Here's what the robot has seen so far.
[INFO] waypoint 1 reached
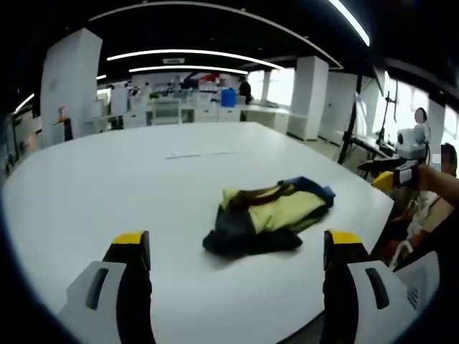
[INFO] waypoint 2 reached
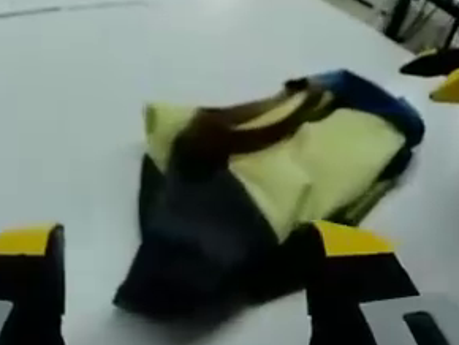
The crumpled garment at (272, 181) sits 0.21 m from the camera.
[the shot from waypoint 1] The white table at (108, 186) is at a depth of 0.31 m.
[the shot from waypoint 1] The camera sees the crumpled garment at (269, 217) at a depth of 0.25 m.
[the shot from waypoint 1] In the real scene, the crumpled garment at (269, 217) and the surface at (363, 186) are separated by 0.50 m, point to point.
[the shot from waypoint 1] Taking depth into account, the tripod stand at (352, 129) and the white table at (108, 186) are 1.15 m apart.
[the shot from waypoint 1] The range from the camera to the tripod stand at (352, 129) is 0.69 m.
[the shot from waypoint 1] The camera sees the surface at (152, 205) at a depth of 0.29 m.
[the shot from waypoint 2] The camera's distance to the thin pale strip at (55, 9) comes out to 0.36 m.
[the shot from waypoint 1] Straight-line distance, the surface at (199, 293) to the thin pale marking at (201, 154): 0.48 m.
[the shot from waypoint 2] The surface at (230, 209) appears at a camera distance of 0.18 m.
